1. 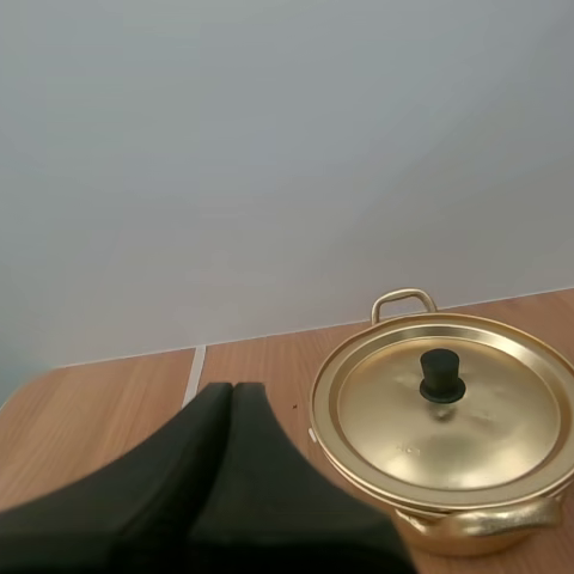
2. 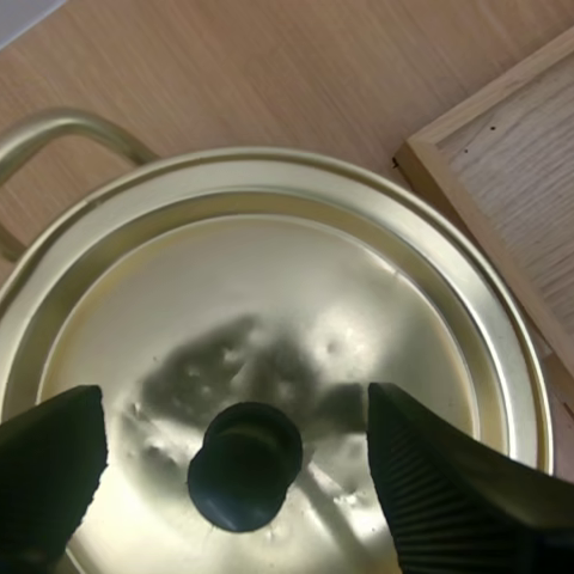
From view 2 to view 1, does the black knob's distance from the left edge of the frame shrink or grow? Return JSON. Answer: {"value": "grow"}
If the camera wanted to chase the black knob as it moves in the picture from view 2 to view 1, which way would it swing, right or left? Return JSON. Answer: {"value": "right"}
